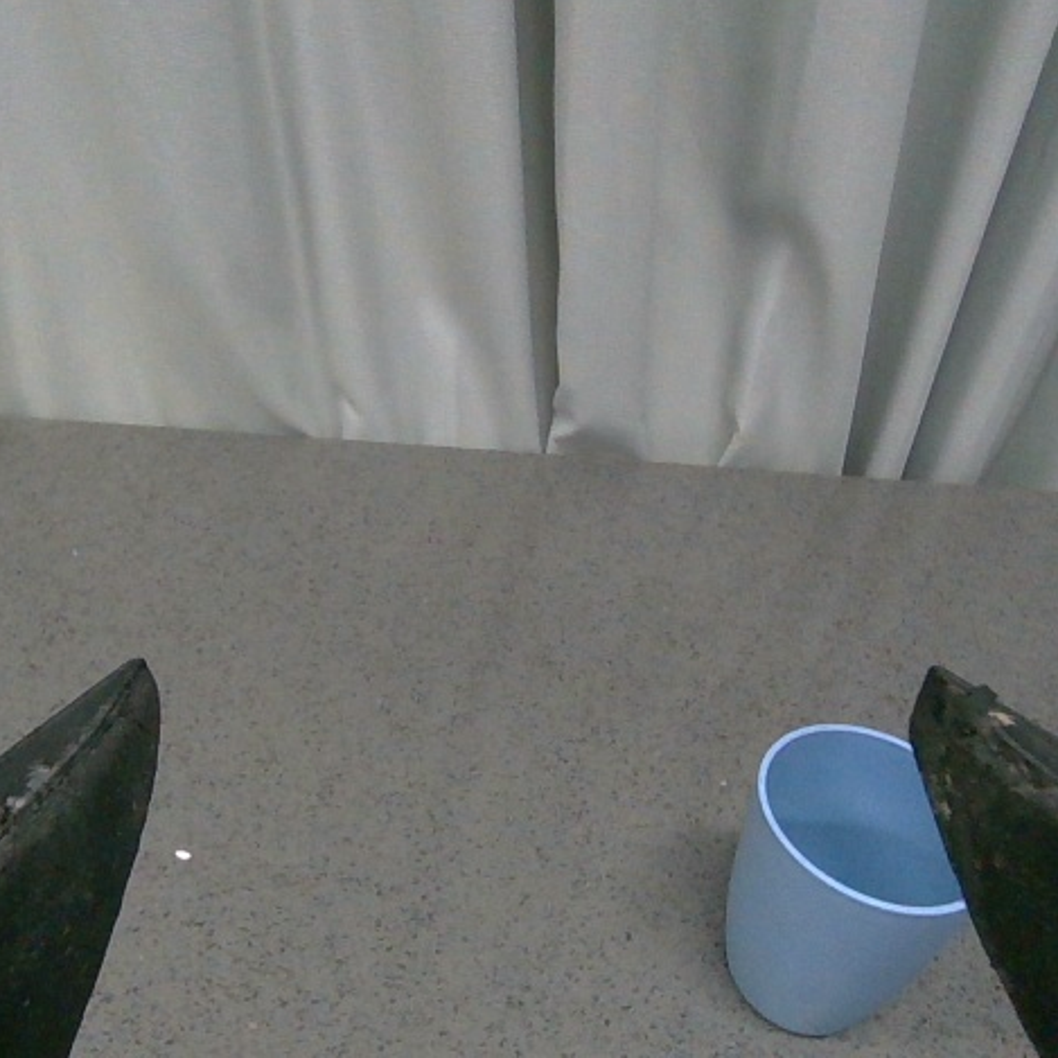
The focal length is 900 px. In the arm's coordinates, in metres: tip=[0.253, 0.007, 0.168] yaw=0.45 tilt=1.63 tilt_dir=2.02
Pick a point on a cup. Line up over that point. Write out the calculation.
Cup: at (842, 910)
Spot straight below the gripper: below the image
Gap right in the image: about 0.119 m
Gap up in the image: about 0.113 m
Image right, in the arm's axes = (cos(yaw), sin(yaw)) = (cos(0.45), sin(0.45)) = (0.900, 0.435)
Image up, in the arm's axes = (-sin(yaw), cos(yaw)) = (-0.435, 0.900)
Move = gap right * image right + gap up * image up = 0.119 * (0.900, 0.435) + 0.113 * (-0.435, 0.900) = (0.058, 0.153) m
Target = tip + move = (0.253, 0.007) + (0.058, 0.153) = (0.311, 0.160) m
Length of the move = sqrt(0.058^2 + 0.153^2) = 0.164 m
Already lined up (within 0.02 m)? 0.164 >= 0.02, so no
